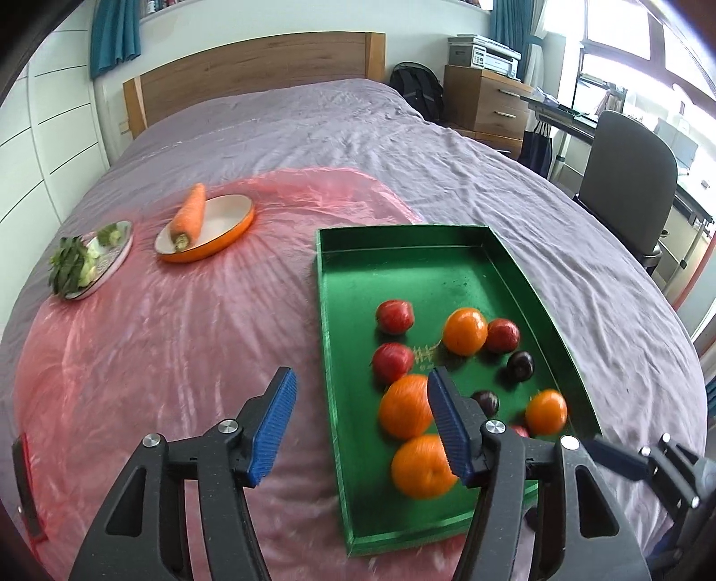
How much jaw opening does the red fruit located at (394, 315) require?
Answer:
Approximately 33 millimeters
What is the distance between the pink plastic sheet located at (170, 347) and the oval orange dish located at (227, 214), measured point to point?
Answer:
Approximately 246 millimeters
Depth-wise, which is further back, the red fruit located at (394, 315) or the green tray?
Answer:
The green tray
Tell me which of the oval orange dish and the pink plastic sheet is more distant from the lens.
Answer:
The oval orange dish
